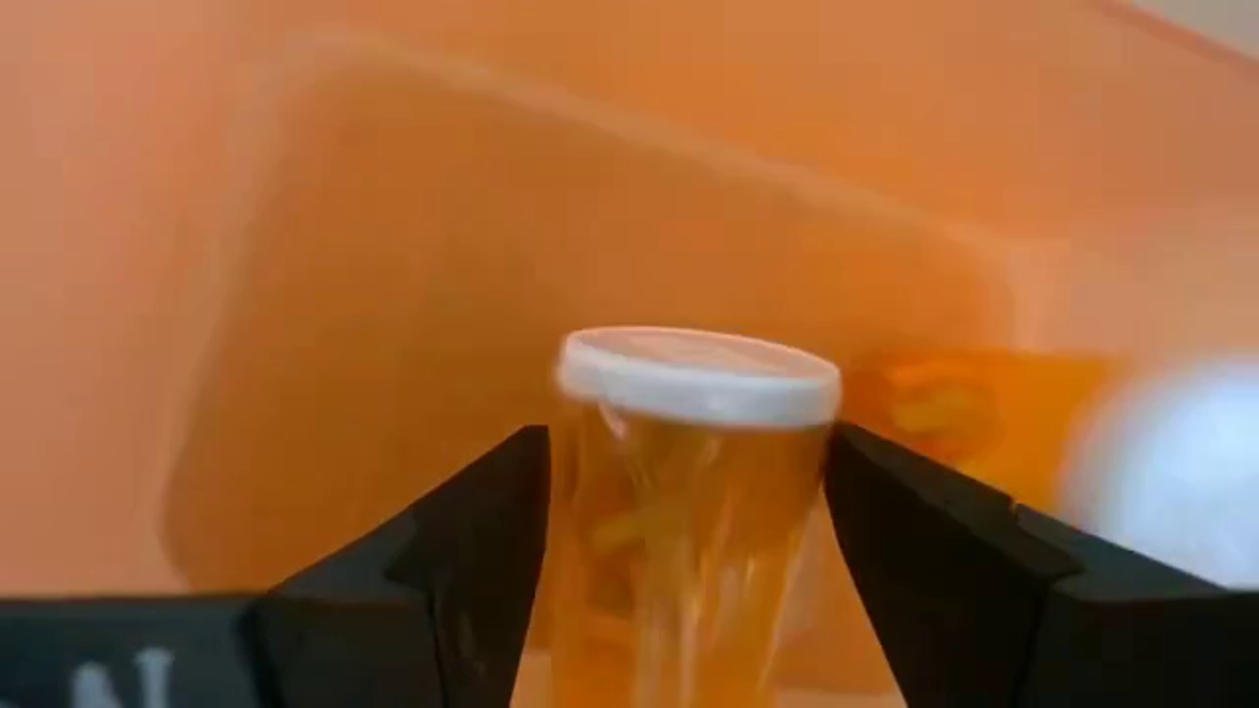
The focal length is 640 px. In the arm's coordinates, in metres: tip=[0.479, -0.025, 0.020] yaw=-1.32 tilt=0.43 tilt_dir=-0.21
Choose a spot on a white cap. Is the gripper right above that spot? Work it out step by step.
White cap: pixel (679, 374)
Where the gripper would land: (692, 461)
Offset right in the image ≈ -0.005 m
Offset up in the image ≈ 0.016 m
Image right, in the arm's axes = (cos(yaw), sin(yaw)) = (cos(-1.32), sin(-1.32)) = (0.248, -0.969)
Image up, in the arm's axes = (-sin(yaw), cos(yaw)) = (0.969, 0.248)
Move = offset right × image right + offset up × image up = -0.005 × (0.248, -0.969) + 0.016 × (0.969, 0.248) = (0.014, 0.009) m
Target = tip + move = (0.479, -0.025) + (0.014, 0.009) = (0.493, -0.016) m
Distance to move = √(0.014² + 0.009²) = 0.017 m
Lined up (within 0.02 m)? 0.017 < 0.02, so yes
